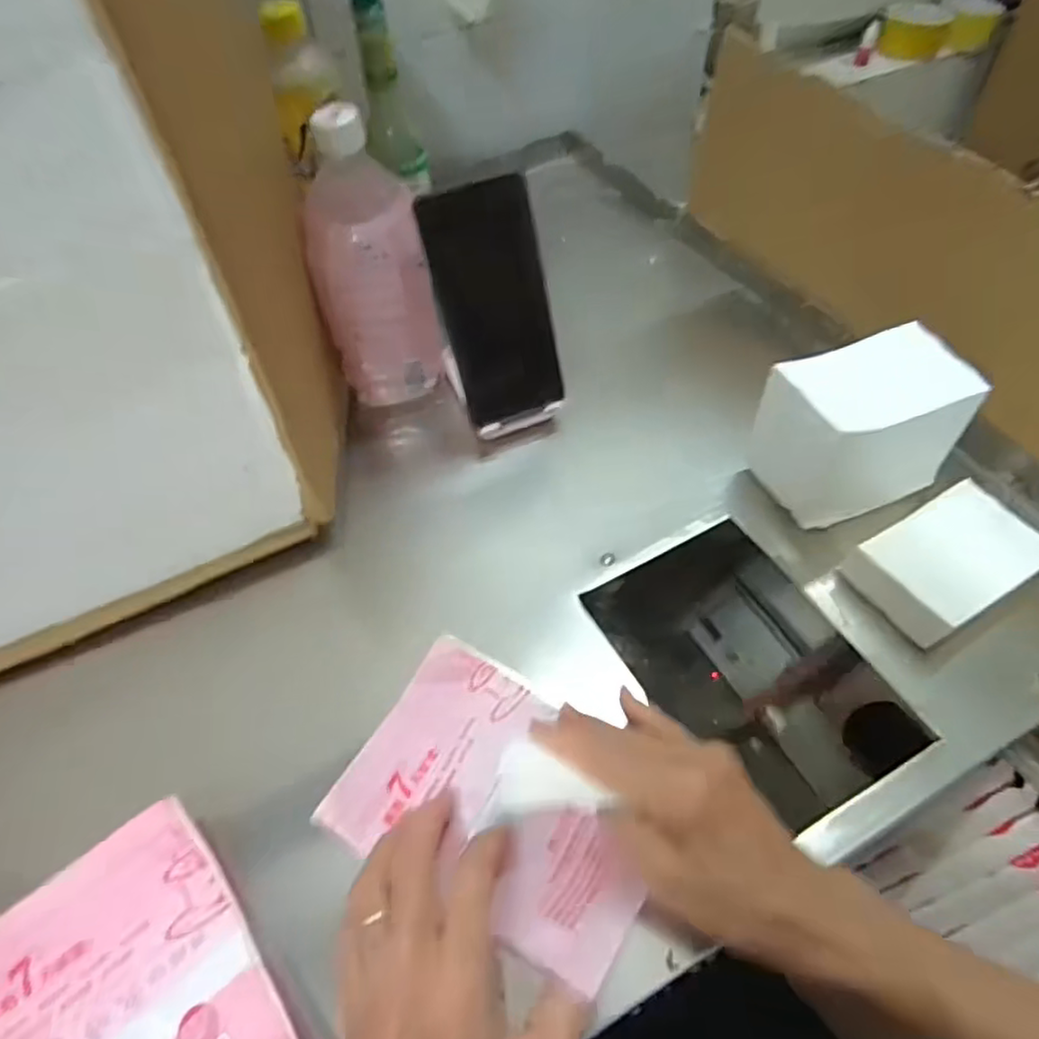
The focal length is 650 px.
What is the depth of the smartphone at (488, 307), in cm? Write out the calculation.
Edge pixels: (466, 183), (525, 430)
True size parallel to the image plane ~ 17.9 cm
Apparent size = sqrt((525 - 466)**2 + (430 - 183)**2) = 254 px
Distance from the camera = focal length * true size / apparent size = 650 * 17.9 / 254 = 45.8 cm
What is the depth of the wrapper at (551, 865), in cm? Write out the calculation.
Edge pixels: (374, 731), (645, 900)
True size parallel to the image plane ~ 16.5 cm
Apparent size = sqrt((645 - 374)**2 + (900 - 731)**2) = 319 px
Distance from the camera = focal length * true size / apparent size = 650 * 16.5 / 319 = 33.6 cm
